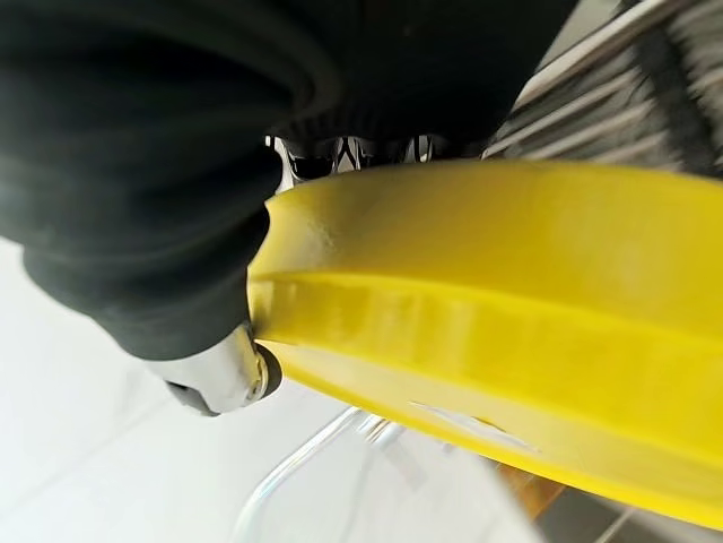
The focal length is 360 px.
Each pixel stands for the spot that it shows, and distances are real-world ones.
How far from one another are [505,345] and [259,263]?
69mm

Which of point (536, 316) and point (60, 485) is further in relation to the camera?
point (60, 485)

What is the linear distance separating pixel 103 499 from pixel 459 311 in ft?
1.712

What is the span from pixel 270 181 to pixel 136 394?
0.446m

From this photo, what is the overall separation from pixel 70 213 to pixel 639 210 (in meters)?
0.088

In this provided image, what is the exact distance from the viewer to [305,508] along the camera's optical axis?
0.499m

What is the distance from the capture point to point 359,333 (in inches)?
3.39

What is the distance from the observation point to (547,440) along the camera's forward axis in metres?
0.106

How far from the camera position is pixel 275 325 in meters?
0.101

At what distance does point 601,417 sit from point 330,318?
2.30 inches

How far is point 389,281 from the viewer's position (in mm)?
79

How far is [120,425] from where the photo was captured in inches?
16.31

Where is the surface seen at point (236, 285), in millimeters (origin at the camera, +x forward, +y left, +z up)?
(69, 21, 1)

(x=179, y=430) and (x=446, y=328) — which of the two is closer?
(x=446, y=328)

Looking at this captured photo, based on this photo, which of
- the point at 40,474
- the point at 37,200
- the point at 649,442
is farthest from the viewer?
the point at 40,474

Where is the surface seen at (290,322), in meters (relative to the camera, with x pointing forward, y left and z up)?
(0.097, 0.015, -0.009)

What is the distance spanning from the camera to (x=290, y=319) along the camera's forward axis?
97mm

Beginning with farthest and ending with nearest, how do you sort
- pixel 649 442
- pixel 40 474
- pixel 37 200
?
pixel 40 474, pixel 649 442, pixel 37 200

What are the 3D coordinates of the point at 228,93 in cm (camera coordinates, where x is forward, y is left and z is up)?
(4.5, 1.5, 2.5)

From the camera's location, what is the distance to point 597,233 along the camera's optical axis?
6.5cm

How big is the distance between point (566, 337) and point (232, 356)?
7.1cm

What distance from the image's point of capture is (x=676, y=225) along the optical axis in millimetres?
62

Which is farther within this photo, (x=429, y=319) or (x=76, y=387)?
(x=76, y=387)
